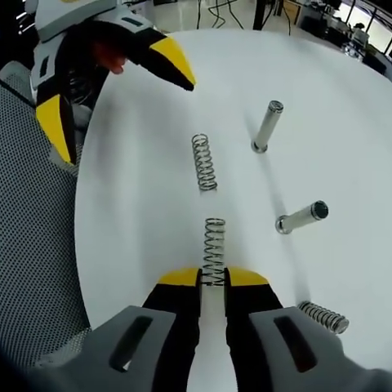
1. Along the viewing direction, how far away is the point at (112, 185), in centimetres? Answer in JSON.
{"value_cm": 16.0}
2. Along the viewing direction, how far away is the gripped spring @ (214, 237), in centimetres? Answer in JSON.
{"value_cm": 13.8}
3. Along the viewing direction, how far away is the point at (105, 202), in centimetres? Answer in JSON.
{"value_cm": 15.5}
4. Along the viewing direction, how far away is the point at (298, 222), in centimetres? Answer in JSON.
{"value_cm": 10.6}
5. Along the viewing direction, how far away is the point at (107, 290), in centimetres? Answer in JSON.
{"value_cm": 12.7}
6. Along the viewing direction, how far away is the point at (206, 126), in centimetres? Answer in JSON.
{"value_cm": 17.6}
